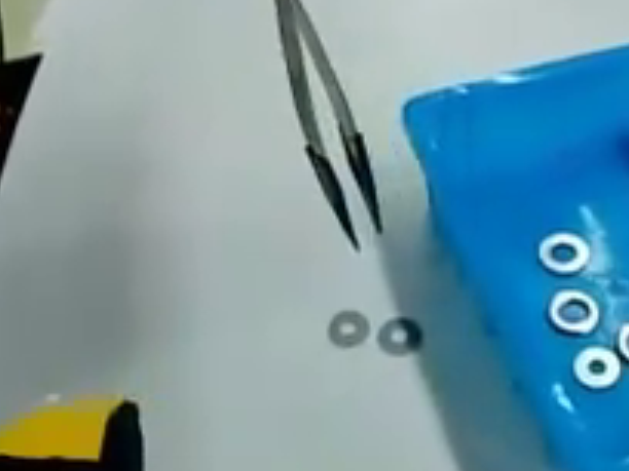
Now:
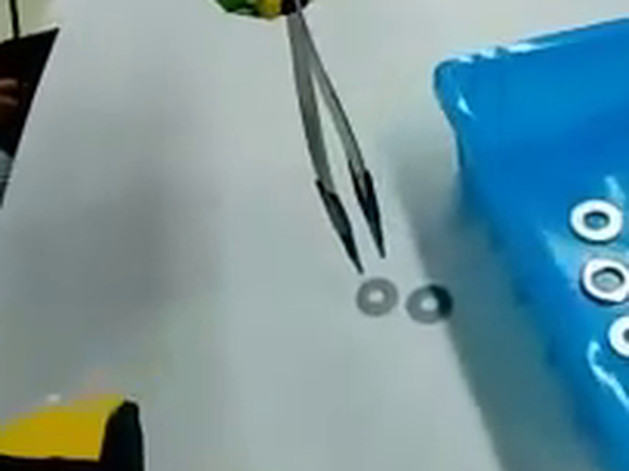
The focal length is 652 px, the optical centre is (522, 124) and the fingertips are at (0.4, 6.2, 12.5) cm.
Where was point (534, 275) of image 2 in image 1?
[501, 309]
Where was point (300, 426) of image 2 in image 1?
[275, 456]
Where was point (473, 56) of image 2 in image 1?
[443, 92]
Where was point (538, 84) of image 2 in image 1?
[506, 119]
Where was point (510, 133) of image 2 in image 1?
[478, 169]
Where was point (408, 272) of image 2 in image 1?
[379, 306]
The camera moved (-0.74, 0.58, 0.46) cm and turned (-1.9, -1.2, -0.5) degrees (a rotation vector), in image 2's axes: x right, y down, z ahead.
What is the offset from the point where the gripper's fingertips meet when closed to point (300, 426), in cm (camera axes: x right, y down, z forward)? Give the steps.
In image 1: (275, 456)
Lens distortion: too large to triangulate
Estimated depth: about 19.0 cm
Right of the camera: about -7.3 cm
Down from the camera: about 10.0 cm
From the fingertips = (right, down, depth) - fingertips = (-7.3, 10.0, 19.0) - (0.4, 6.2, 12.5) = (-7.7, 3.8, 6.5) cm
Between the fingers? no
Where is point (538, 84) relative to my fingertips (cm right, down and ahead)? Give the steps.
In image 1: (506, 119)
Lens distortion: small
With the camera's turn undone = (506, 119) rotated by (1.9, 1.2, 0.5) degrees = (520, 97)
Disparity in x = 520 - 538 = -18 px
Pixels from centre = 520 - 522 = -2 px
Depth = (focal length * move right - pixels from centre * move ahead) / disparity = (652 * (-0.74) - (-2) * 0.46) / (-18) = (-482.48 - (-0.92)) / (-18) = -481.56 / (-18) = 26.8 cm
Right of the camera = (x - centre x) * depth / focal length = (538 - 522) * 26.8 / 652 = 0.7 cm
Down from the camera = (y - centre y) * depth / focal length = (84 - 124) * 26.8 / 652 = -1.6 cm
From the fingertips = (right, down, depth) - fingertips = (0.7, -1.6, 26.8) - (0.4, 6.2, 12.5) = (0.3, -7.8, 14.3) cm
Between the fingers? no
